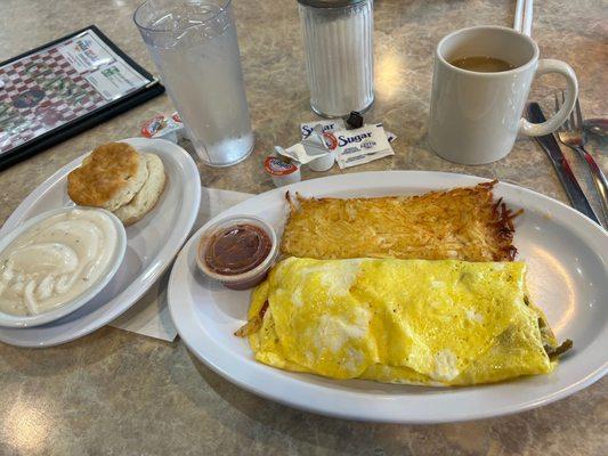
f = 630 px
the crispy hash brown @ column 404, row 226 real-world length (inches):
6
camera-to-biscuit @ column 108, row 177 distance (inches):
19
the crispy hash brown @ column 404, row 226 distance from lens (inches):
18
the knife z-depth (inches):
19
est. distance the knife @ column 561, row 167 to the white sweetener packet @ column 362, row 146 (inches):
6
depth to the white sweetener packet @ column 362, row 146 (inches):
21
